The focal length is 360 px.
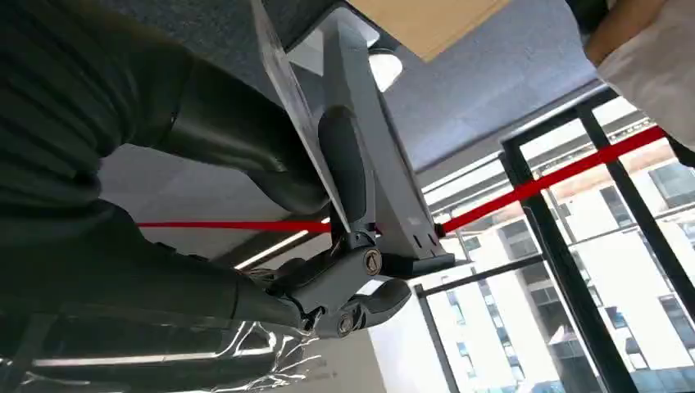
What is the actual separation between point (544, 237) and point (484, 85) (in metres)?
1.412

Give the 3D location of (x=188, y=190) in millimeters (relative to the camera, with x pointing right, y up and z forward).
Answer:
(-1082, 61, 2400)

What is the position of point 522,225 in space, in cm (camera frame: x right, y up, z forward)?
(155.1, -23.4, 314.7)

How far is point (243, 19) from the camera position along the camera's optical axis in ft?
4.167

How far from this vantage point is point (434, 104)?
233.8 cm

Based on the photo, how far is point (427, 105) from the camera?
7.623ft

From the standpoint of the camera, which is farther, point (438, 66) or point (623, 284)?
point (623, 284)

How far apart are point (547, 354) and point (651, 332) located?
73.0cm

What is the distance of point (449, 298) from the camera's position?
348.4cm

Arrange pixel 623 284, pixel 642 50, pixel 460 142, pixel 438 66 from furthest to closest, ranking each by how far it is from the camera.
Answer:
pixel 460 142, pixel 623 284, pixel 438 66, pixel 642 50

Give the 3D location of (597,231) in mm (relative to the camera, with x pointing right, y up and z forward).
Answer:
(1930, -248, 2727)

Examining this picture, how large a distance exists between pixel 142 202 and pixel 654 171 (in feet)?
11.870

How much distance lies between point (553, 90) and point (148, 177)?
9.561ft

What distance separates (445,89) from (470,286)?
198.1 centimetres

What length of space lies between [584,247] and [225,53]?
9.392 feet

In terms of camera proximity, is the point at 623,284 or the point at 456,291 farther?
the point at 456,291

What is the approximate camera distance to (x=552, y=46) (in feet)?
6.838

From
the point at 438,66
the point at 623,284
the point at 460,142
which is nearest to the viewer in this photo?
the point at 438,66

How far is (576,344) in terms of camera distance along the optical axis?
2736mm

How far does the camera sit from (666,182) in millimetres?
2508

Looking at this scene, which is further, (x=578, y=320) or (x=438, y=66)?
(x=578, y=320)

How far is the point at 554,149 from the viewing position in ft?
10.189

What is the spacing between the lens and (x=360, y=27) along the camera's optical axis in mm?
1419
